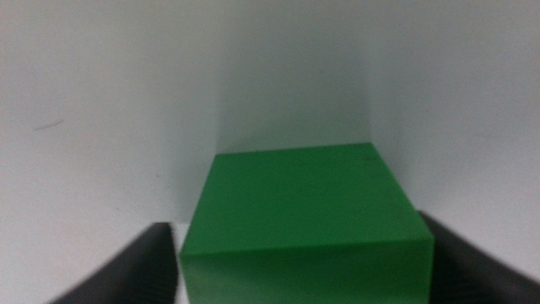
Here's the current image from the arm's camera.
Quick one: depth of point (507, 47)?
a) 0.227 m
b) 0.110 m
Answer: b)
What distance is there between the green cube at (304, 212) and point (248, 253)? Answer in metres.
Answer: 0.017 m.
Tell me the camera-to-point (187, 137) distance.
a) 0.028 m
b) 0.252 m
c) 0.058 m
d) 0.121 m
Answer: d)
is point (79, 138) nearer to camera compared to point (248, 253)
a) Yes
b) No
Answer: b)
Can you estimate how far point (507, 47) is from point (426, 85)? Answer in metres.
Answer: 0.024 m.
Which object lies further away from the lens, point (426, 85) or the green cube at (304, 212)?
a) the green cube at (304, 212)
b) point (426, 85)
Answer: b)
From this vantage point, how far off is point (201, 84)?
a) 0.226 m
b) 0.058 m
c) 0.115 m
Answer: c)
